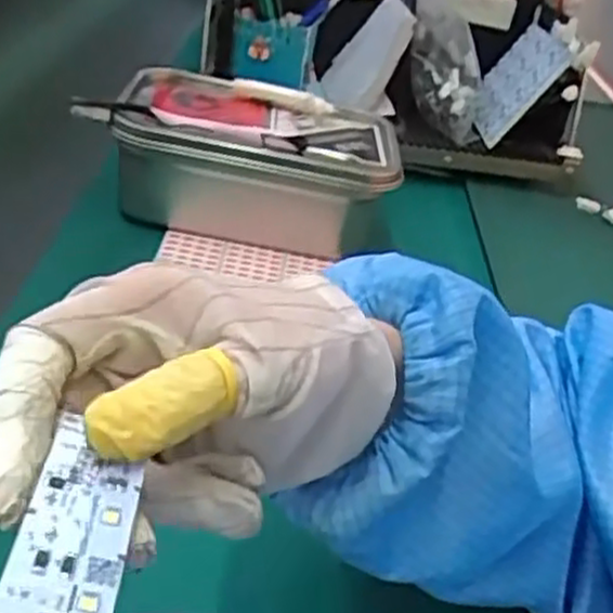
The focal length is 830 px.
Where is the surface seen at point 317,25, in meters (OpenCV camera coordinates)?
(0.012, -0.291, 0.859)

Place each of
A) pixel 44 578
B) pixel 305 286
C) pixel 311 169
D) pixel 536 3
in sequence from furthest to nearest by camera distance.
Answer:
1. pixel 536 3
2. pixel 311 169
3. pixel 305 286
4. pixel 44 578

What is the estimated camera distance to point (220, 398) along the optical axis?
218mm

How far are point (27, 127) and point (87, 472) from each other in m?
0.531

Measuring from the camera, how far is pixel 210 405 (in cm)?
21.7

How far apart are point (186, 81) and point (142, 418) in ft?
1.932

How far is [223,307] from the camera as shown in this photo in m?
0.236

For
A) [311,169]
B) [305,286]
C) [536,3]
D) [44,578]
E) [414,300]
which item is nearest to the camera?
[44,578]

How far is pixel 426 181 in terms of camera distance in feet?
2.812

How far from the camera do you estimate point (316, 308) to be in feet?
0.851

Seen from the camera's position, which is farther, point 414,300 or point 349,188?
point 349,188

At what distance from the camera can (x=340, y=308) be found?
26.3 cm

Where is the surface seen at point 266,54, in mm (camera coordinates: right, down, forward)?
(-40, -252, 831)

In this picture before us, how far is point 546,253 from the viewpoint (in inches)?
32.53

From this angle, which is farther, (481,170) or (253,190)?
(481,170)

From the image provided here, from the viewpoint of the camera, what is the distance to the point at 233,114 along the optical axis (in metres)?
0.738

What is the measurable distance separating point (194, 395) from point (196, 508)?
1.46 inches

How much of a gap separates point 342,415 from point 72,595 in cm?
11.6

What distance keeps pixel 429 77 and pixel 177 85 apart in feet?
0.991

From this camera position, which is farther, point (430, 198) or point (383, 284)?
point (430, 198)

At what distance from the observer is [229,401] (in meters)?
0.220

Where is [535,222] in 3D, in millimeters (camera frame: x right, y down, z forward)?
(231, -85, 851)

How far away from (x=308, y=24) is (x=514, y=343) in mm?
607
